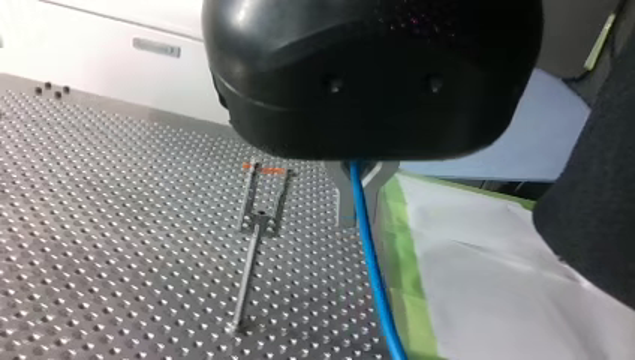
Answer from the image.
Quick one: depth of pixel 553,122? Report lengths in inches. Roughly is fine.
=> Depth: 39in.
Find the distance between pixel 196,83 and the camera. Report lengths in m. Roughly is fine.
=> Approximately 1.19m.
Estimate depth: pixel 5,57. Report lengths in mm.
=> I'd say 1126mm.
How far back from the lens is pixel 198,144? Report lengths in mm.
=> Its depth is about 698mm.
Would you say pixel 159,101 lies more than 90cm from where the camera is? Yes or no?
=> Yes
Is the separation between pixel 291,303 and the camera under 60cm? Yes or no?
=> Yes
